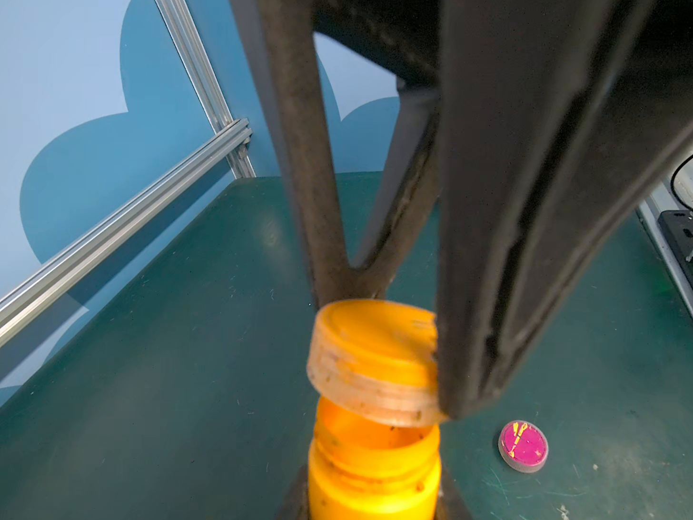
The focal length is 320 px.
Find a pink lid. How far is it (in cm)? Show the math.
Position in the image: (523, 446)
Edges: (516, 469), (530, 423)
Size in pixels = √((530 - 516)² + (469 - 423)²) = 48 px
True size ≈ 3.4 cm
Depth = focal length · true size / size in pixels = 320 · 3.4 / 48 = 22.7 cm
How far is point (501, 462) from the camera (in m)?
0.242
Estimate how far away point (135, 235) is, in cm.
49.4
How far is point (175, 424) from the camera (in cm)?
30.9
